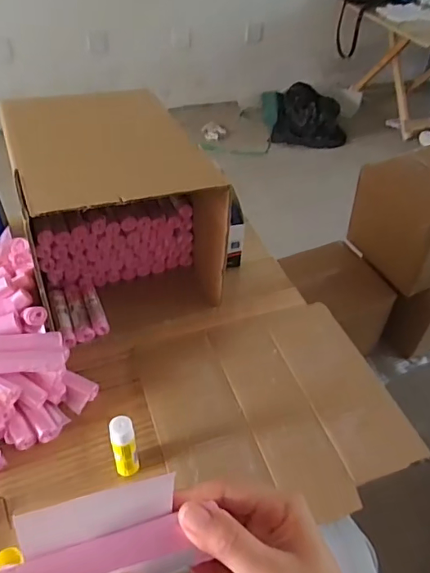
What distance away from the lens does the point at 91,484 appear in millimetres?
647

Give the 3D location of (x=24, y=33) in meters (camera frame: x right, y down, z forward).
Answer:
(-0.826, -1.099, 2.131)

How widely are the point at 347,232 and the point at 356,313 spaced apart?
0.804 feet

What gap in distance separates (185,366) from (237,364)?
85mm

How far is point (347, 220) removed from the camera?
144.7cm

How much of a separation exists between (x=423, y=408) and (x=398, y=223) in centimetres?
51.6

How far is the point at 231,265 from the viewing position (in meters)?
0.96

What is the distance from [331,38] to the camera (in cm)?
260.9

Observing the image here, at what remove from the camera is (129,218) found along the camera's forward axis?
2.787ft

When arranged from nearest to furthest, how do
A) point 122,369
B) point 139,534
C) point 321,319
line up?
1. point 139,534
2. point 122,369
3. point 321,319

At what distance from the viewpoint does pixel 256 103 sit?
8.962 feet

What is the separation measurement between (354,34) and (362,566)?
8.725 ft

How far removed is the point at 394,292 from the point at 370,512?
56.7 centimetres

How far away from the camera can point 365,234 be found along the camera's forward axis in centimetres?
138.3

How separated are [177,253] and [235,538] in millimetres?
715

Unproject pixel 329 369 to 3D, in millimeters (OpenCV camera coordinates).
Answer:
(189, 137, 793)

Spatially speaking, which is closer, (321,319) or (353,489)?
(353,489)

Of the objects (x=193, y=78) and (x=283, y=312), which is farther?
(x=193, y=78)

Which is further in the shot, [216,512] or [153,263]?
[153,263]

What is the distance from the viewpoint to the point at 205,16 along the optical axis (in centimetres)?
246.5

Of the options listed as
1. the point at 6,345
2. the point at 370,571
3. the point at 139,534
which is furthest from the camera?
the point at 6,345

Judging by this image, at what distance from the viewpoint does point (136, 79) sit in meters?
2.46

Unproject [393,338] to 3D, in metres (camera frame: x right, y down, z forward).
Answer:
(0.514, 0.150, 1.376)
